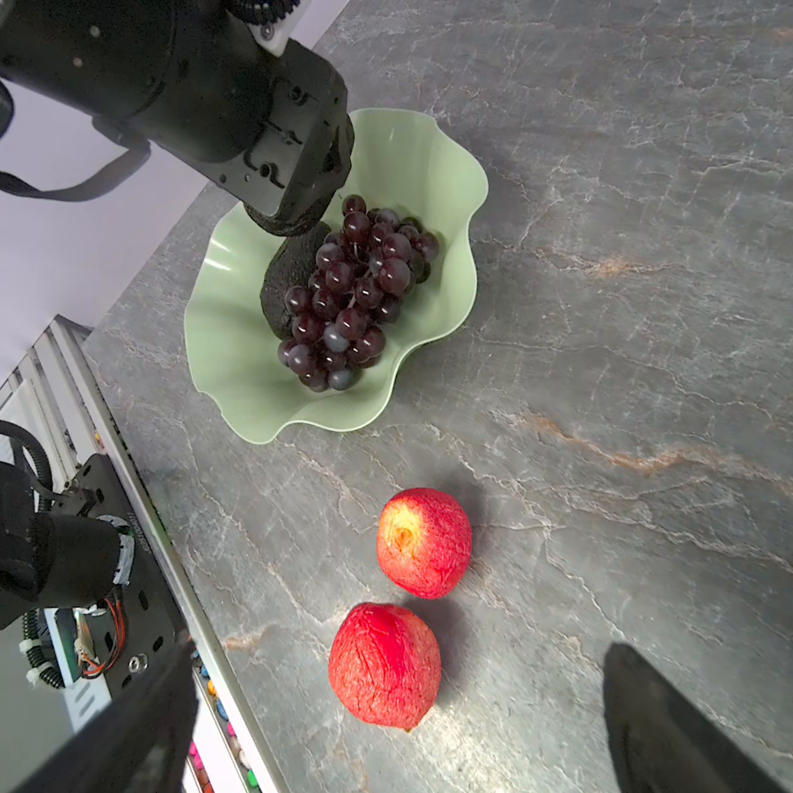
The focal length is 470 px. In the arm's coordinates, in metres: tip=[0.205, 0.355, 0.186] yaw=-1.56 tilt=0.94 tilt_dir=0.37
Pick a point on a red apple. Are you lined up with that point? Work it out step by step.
Red apple: pixel (424, 539)
Going straight down, the gripper lands at: (539, 634)
Error right in the image ≈ -0.044 m
Error up in the image ≈ 0.041 m
Image right, in the arm's axes = (cos(yaw), sin(yaw)) = (cos(-1.56), sin(-1.56)) = (0.011, -1.000)
Image up, in the arm's axes = (-sin(yaw), cos(yaw)) = (1.000, 0.011)
Move = error right × image right + error up × image up = -0.044 × (0.011, -1.000) + 0.041 × (1.000, 0.011) = (0.041, 0.044) m
Target = tip + move = (0.205, 0.355) + (0.041, 0.044) = (0.246, 0.399) m
Length of the move = √(0.041² + 0.044²) = 0.060 m
Lined up (within 0.02 m)? 0.060 ≥ 0.02, so no
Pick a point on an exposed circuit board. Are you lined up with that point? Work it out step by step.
Exposed circuit board: pixel (84, 646)
Going straight down, the gripper lands at: (539, 634)
Error right in the image ≈ -0.338 m
Error up in the image ≈ -0.012 m
Image right, in the arm's axes = (cos(yaw), sin(yaw)) = (cos(-1.56), sin(-1.56)) = (0.011, -1.000)
Image up, in the arm's axes = (-sin(yaw), cos(yaw)) = (1.000, 0.011)
Move = error right × image right + error up × image up = -0.338 × (0.011, -1.000) + (-0.012) × (1.000, 0.011) = (-0.016, 0.338) m
Target = tip + move = (0.205, 0.355) + (-0.016, 0.338) = (0.189, 0.693) m
Length of the move = √((-0.016)² + 0.338²) = 0.338 m
Lined up (within 0.02 m)? 0.338 ≥ 0.02, so no
